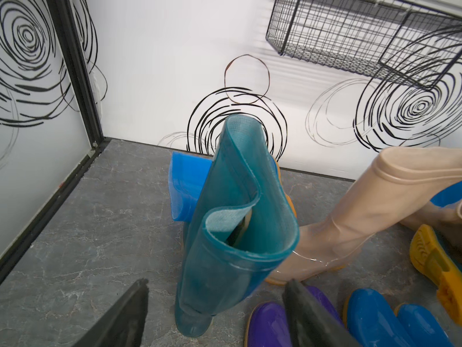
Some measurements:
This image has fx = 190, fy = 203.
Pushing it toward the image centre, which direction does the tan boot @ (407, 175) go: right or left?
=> left
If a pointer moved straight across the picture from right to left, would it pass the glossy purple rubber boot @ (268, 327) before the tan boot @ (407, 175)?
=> no
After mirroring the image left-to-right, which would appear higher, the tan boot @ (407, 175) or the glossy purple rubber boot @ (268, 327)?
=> the tan boot
